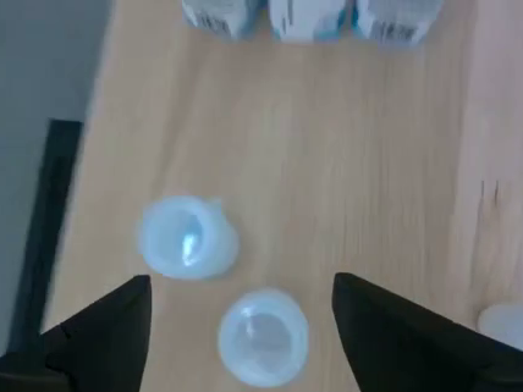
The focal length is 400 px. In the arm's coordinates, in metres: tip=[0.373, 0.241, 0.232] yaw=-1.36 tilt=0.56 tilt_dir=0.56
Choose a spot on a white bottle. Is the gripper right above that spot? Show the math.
White bottle: at (392, 22)
Where the gripper would land: (265, 293)
Offset right in the image ~ 0.064 m
Offset up in the image ~ 0.121 m
Image right, in the arm's axes = (cos(yaw), sin(yaw)) = (cos(-1.36), sin(-1.36)) = (0.209, -0.978)
Image up, in the arm's axes = (-sin(yaw), cos(yaw)) = (0.978, 0.209)
Move = offset right * image right + offset up * image up = 0.064 * (0.209, -0.978) + 0.121 * (0.978, 0.209) = (0.132, -0.037) m
New position = tip + move = (0.373, 0.241) + (0.132, -0.037) = (0.505, 0.204) m
Length of the move = sqrt(0.132**2 + (-0.037)**2) = 0.137 m
Lined up (within 0.02 m)? 0.137 >= 0.02, so no
